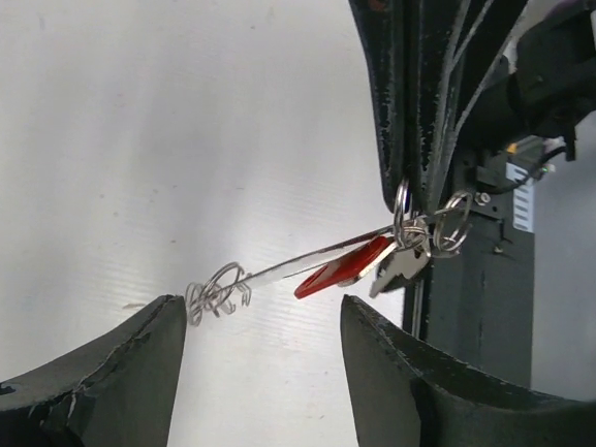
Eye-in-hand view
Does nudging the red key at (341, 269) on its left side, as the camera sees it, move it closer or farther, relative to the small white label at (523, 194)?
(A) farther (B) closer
B
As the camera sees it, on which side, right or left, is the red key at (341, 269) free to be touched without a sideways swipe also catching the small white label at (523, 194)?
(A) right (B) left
B
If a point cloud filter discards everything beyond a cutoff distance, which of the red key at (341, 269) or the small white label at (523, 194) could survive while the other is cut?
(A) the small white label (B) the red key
B
